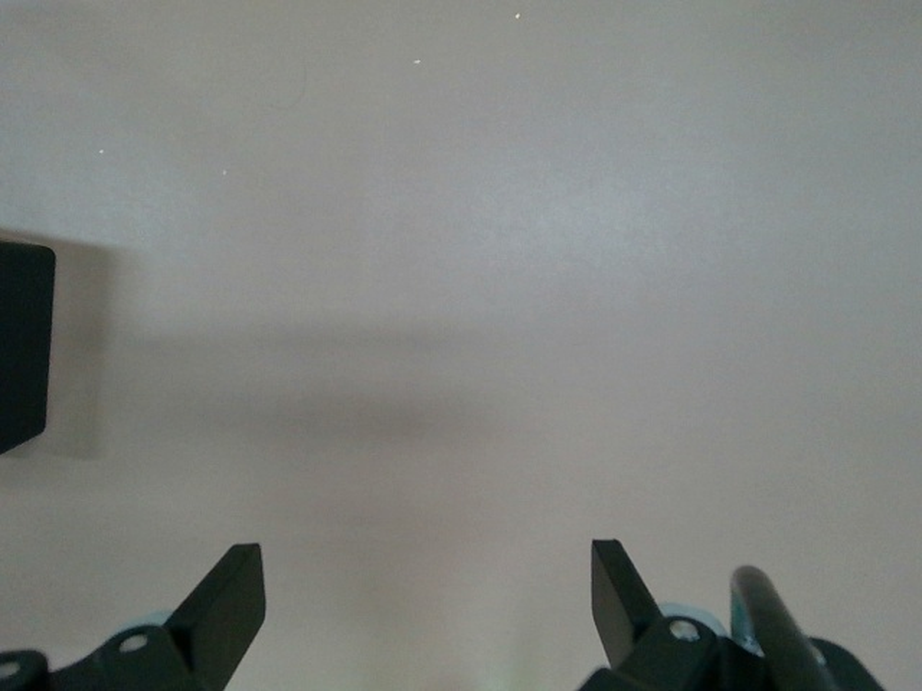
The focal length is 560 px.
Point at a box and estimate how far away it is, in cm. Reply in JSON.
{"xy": [22, 362], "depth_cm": 59.4}
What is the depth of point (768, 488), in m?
0.638
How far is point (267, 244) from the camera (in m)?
0.618
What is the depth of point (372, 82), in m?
0.589
